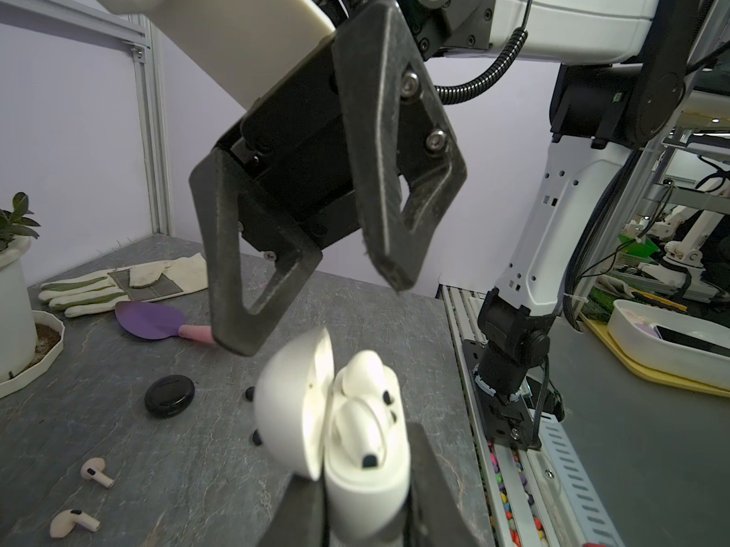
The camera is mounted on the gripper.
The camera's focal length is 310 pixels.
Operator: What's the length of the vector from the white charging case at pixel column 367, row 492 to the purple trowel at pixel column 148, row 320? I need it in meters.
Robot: 0.507 m
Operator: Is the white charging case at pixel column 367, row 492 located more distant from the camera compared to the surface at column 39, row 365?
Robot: no
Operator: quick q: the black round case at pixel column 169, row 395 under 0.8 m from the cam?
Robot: yes
